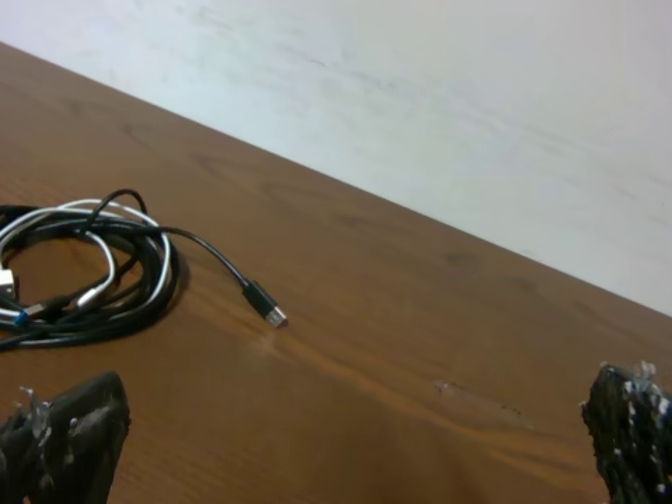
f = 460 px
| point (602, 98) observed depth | 50 centimetres |
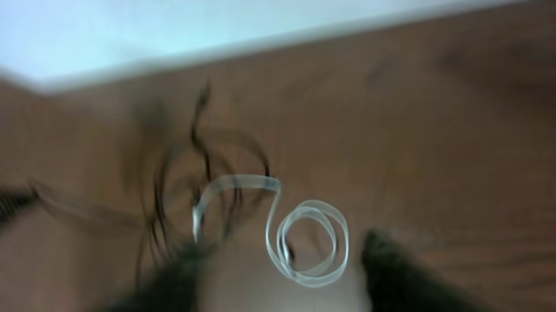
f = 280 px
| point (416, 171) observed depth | 35 centimetres |
